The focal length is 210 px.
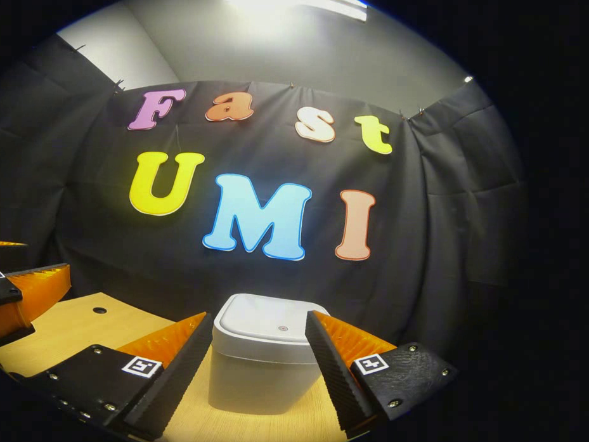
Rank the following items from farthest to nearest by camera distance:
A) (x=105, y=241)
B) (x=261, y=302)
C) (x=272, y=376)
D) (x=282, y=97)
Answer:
(x=282, y=97)
(x=105, y=241)
(x=261, y=302)
(x=272, y=376)

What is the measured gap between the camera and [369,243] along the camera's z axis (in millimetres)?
737

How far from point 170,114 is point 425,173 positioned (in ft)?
4.041

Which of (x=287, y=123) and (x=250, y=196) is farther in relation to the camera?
(x=287, y=123)

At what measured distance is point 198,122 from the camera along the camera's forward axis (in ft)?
2.244

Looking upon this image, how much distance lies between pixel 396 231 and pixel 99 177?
1.290 m

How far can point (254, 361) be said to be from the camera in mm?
199

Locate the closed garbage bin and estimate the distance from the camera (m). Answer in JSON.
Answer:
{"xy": [268, 363], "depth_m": 0.202}

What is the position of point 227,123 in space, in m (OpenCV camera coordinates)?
(-0.257, -0.460, 0.711)

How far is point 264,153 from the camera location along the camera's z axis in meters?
0.711

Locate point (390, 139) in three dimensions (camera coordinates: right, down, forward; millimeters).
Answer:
(493, -451, 856)

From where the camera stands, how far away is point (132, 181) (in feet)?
1.909

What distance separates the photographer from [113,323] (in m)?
0.340

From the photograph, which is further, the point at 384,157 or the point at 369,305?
the point at 384,157

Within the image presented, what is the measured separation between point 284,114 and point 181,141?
1.482 ft

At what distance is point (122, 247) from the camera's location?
0.549 metres

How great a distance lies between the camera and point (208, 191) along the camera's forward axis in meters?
0.649

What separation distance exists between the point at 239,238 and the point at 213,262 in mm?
128
